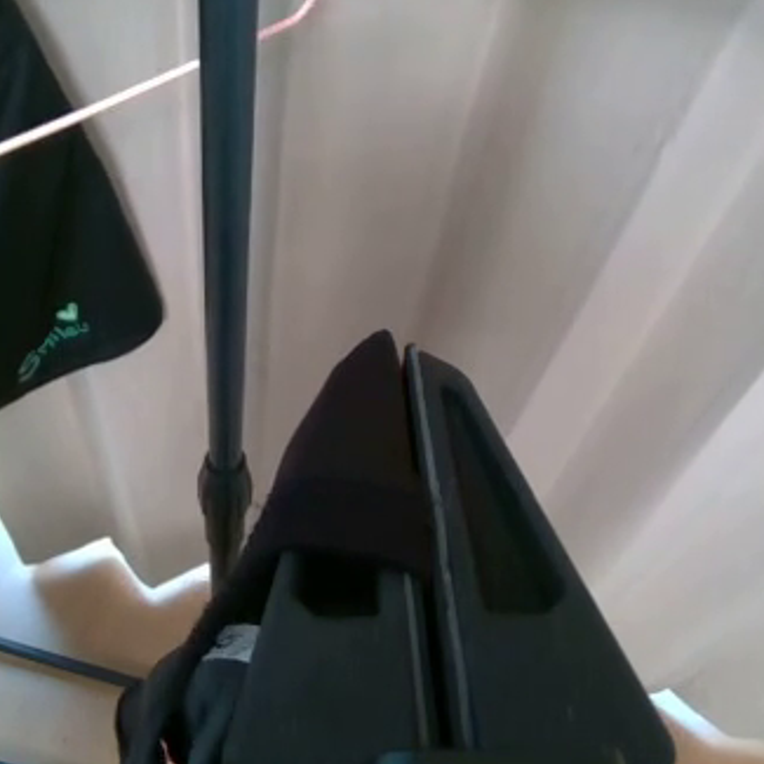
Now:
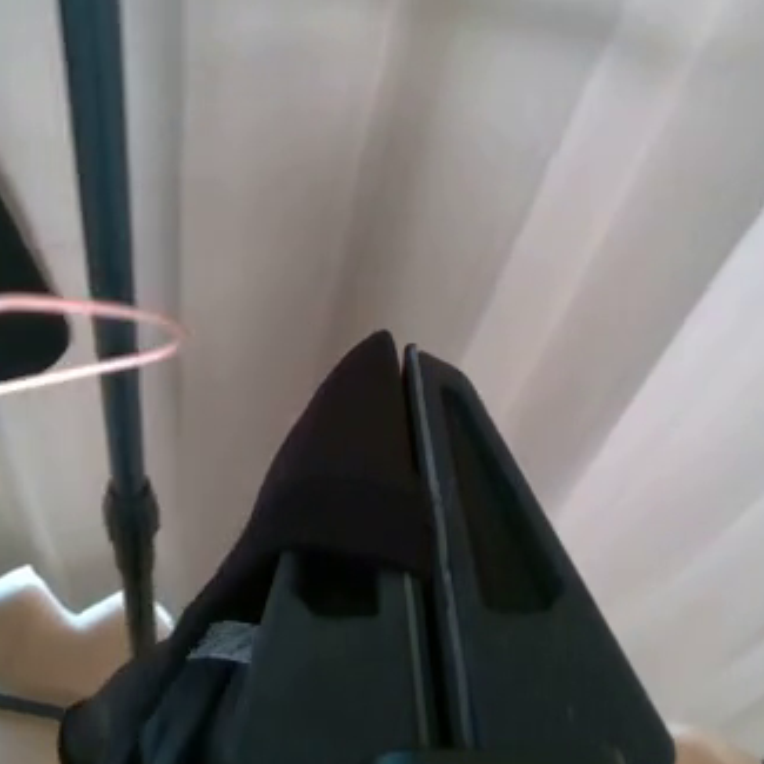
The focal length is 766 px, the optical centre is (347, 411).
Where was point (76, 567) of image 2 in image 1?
[154, 542]
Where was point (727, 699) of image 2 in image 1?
out of view
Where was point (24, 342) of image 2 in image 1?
[120, 317]
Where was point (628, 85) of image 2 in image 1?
[755, 65]
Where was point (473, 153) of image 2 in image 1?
[582, 137]
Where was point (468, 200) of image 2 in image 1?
[574, 185]
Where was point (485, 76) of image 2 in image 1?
[600, 56]
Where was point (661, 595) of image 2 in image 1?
[750, 604]
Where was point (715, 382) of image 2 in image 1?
out of view
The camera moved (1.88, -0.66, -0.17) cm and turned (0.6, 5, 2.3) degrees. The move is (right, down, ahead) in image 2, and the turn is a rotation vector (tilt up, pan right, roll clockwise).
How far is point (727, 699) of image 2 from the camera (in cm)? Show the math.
In image 1: out of view, so can't triangulate
Depth: about 117.1 cm
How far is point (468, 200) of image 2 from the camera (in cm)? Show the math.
In image 1: (574, 185)
Lens distortion: small
Corrected for the turn = (574, 185) rotated by (-0.6, -5, -2.3) degrees = (494, 191)
Parallax in x = 494 - 468 = 26 px
Pixels from centre = 494 - 347 = 147 px
Depth = (focal length * move right - pixels from centre * move ahead) / parallax = (766 * 1.88 - 147 * (-0.17)) / 26 = (1440.08 - (-24.99)) / 26 = 1465.07 / 26 = 56.3 cm
